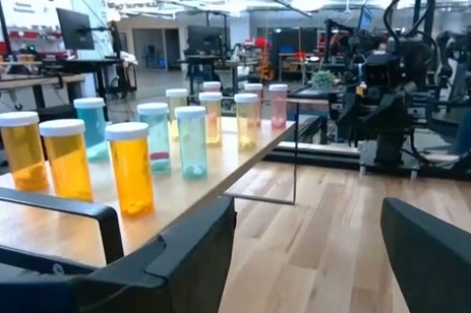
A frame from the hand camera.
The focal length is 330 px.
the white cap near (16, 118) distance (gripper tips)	9.9 inches.
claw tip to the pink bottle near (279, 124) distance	15.6 inches.
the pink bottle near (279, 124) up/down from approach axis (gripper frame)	2.8 inches down.
